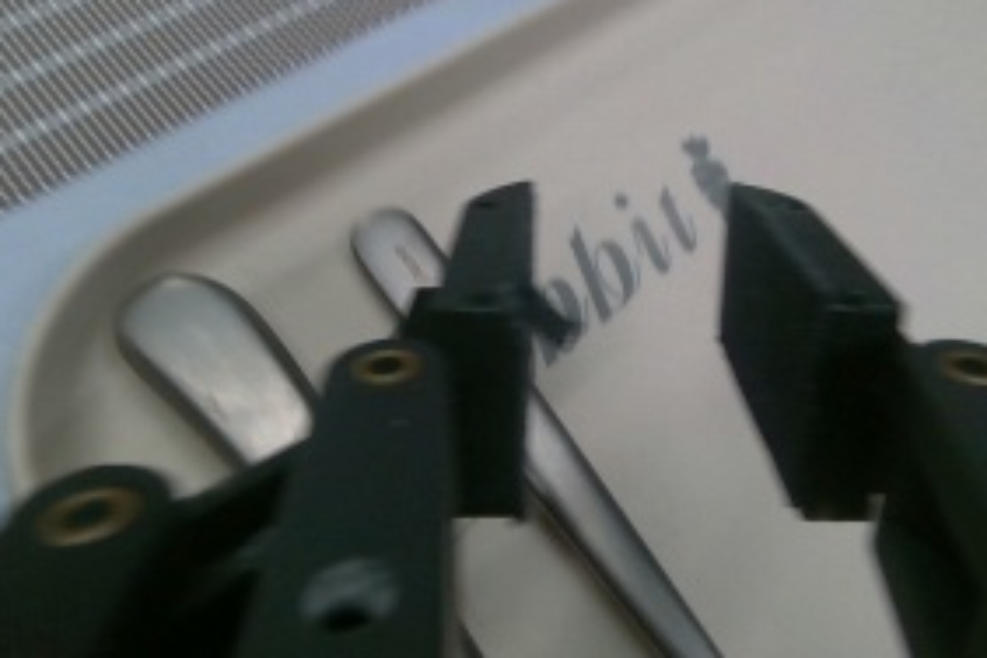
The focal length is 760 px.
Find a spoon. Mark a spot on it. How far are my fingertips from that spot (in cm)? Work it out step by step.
Where the fingertips would meet: at (620, 251), depth ≈ 11.2 cm
Spoon: at (211, 358), depth ≈ 11.4 cm
Ahead = object depth - fingertip depth = 11.4 - 11.2 = 0.2 cm
Right of the fingertips ≈ -6.1 cm
Down from the fingertips ≈ 1.6 cm
Total distance = √(ahead² + right² + down²) = √(0.2² + (-6.1)² + 1.6²) = 6.3 cm
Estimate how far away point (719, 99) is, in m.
0.169
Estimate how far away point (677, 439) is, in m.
0.129
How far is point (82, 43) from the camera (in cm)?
14.6
